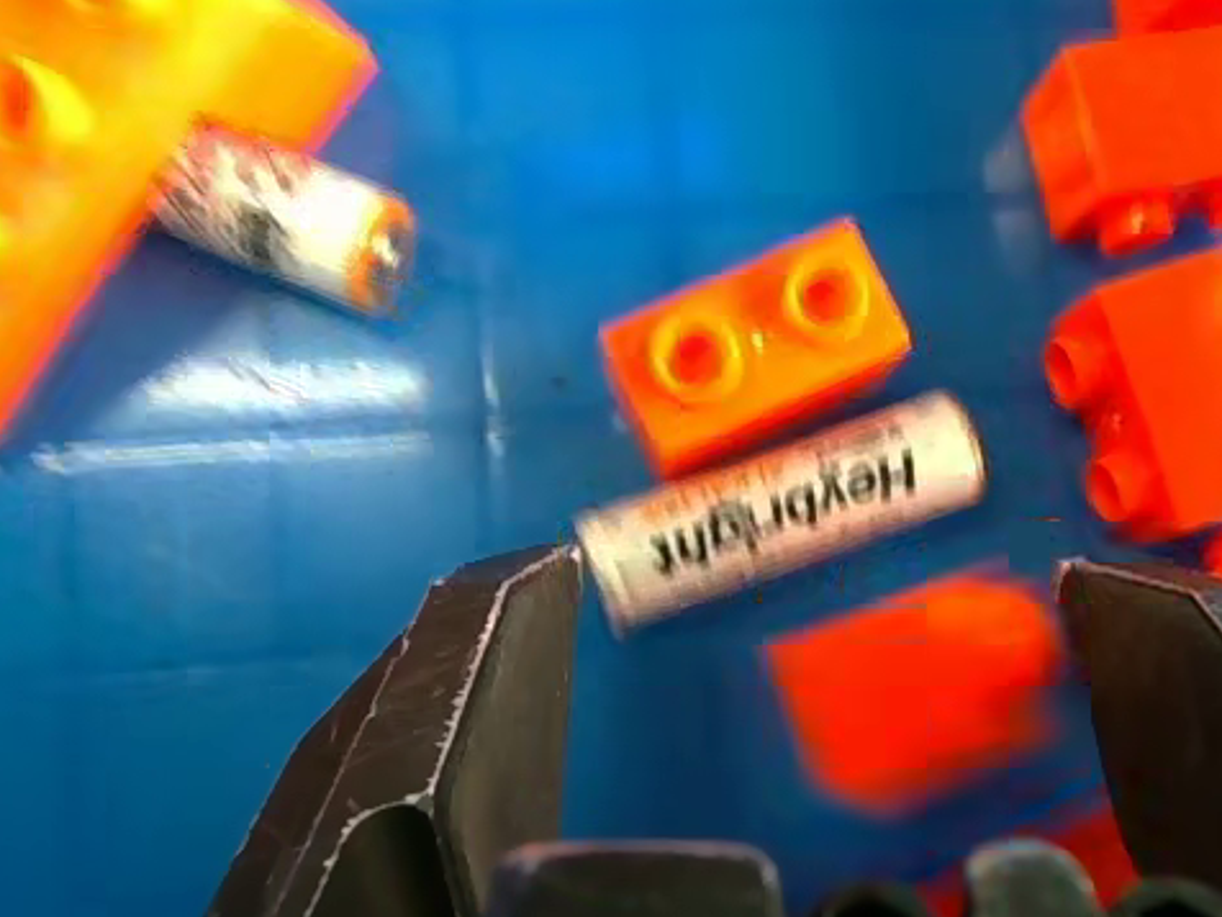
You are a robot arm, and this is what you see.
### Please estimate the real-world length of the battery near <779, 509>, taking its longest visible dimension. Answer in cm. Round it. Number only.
5

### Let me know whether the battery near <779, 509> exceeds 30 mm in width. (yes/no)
No.

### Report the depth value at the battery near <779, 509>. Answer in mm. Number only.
113

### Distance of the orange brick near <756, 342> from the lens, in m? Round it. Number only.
0.11

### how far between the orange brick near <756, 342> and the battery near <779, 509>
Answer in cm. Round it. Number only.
2

